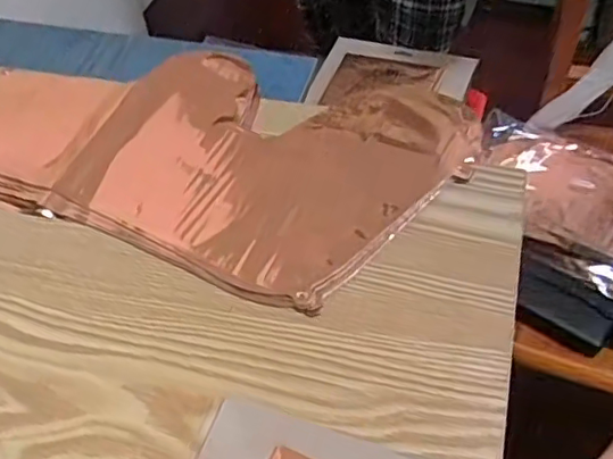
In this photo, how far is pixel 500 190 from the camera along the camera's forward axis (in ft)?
1.580

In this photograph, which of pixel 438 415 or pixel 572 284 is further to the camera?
pixel 572 284

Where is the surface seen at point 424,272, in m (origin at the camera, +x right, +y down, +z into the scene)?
(0.078, 0.028, 0.440)

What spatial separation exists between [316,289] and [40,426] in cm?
18.9

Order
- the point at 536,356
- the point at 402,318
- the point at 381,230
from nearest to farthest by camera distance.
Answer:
the point at 402,318, the point at 381,230, the point at 536,356

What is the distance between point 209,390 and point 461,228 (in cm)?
20.2

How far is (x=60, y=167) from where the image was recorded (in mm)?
510

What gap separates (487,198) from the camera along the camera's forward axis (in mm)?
476

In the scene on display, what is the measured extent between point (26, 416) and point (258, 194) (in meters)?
0.212

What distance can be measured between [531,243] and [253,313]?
0.522 metres

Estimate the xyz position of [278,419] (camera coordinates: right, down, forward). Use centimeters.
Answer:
(-1.6, 11.0, 38.0)

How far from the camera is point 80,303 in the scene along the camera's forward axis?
17.40 inches

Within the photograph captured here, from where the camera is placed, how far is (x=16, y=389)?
1.331 ft

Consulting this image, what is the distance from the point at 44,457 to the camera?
376 mm

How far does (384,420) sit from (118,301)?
0.632 feet

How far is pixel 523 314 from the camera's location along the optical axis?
30.84 inches

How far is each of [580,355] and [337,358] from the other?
0.465m

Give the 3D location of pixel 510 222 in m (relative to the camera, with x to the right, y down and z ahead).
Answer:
(0.142, -0.005, 0.464)

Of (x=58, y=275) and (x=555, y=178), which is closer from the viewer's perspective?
(x=58, y=275)

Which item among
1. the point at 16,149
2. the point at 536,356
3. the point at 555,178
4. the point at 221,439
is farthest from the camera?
the point at 555,178

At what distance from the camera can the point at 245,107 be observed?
1.762 ft

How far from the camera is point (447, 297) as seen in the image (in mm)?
427

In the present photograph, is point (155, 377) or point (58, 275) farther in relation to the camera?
point (58, 275)
